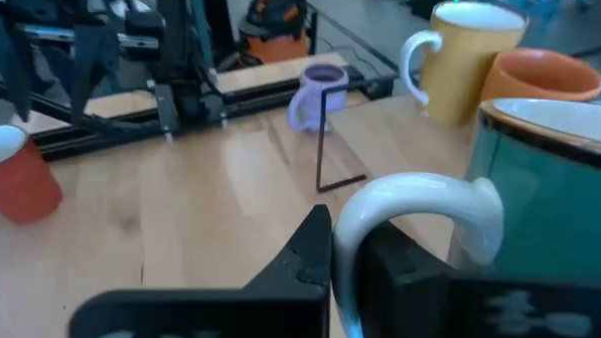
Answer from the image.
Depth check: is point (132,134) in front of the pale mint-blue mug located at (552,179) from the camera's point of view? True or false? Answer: False.
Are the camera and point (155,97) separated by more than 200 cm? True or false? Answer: False.
